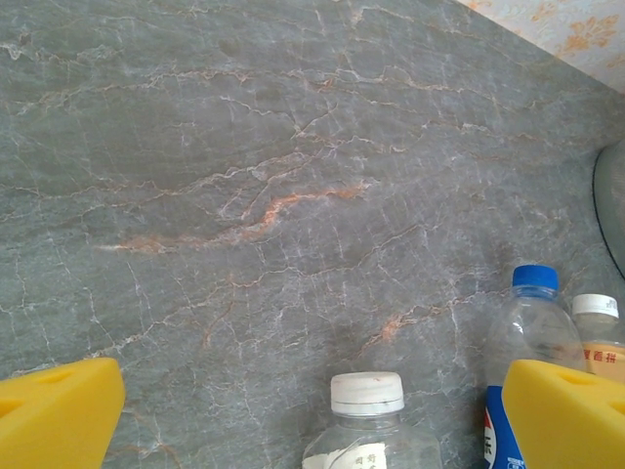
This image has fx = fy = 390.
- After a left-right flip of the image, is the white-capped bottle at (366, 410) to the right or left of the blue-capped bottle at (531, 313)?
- Right.
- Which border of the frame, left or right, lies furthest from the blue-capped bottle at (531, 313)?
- Left.
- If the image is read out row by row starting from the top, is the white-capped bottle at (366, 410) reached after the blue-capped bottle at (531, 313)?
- Yes.
